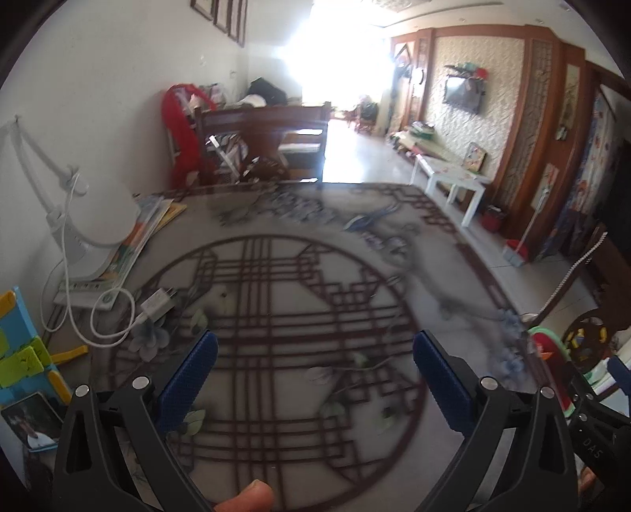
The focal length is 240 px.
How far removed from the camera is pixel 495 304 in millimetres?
350

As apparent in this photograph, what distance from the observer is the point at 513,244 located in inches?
66.14

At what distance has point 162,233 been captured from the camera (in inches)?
17.32

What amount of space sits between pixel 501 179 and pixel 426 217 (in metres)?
2.275

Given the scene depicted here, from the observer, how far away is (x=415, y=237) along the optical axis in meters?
0.480

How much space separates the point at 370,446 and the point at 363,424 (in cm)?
2.7

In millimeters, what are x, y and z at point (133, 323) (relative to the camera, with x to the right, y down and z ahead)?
(-268, 86, 276)

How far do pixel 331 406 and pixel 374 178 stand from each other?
268.4 centimetres

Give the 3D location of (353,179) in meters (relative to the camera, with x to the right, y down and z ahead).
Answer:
(0.407, -0.936, 2.492)

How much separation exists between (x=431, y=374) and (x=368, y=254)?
35.1 centimetres

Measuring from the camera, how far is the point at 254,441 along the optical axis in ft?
0.651

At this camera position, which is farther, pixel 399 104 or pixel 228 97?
pixel 399 104

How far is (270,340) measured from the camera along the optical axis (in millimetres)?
293

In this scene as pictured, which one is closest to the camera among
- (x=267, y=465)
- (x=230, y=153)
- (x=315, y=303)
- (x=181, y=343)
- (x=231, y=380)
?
(x=267, y=465)

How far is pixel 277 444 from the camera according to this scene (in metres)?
0.200

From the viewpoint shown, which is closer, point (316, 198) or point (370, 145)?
point (316, 198)

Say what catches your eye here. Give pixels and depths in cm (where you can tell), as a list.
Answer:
- table (275, 275): 37.5 cm
- bin (546, 332)
- white desk lamp (98, 220)

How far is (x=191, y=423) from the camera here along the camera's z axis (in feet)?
0.658
